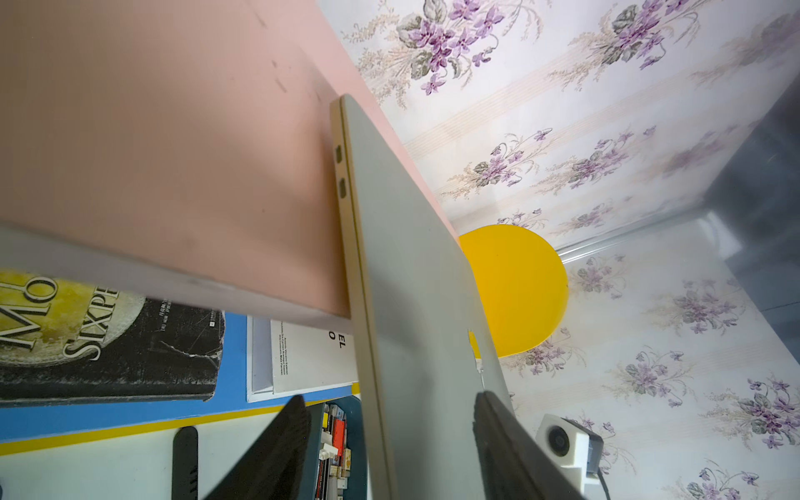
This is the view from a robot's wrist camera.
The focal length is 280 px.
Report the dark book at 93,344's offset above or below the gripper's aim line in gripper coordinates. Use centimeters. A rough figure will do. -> down by 7
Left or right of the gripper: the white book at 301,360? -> left
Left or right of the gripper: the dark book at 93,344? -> left
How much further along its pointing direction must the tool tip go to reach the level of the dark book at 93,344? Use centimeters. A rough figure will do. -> 10
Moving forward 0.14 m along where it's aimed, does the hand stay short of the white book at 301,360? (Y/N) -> Y
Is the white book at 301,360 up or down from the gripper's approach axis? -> down
